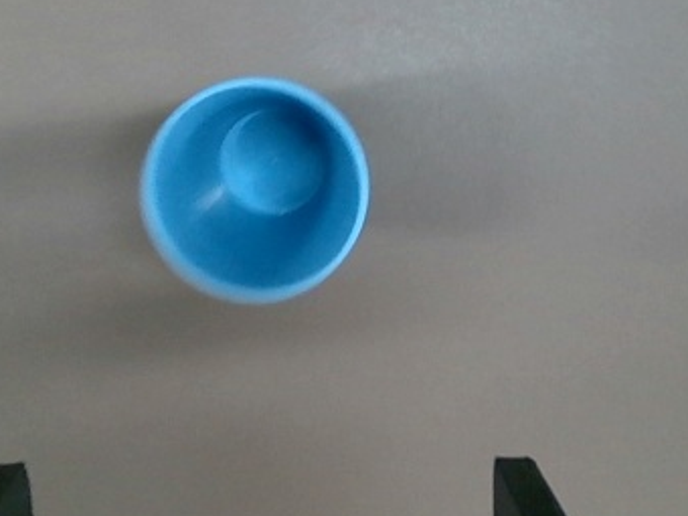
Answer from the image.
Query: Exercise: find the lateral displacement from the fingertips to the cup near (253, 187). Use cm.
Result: left 1.7 centimetres
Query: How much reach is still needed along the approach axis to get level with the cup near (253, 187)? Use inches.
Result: ~9.1 inches
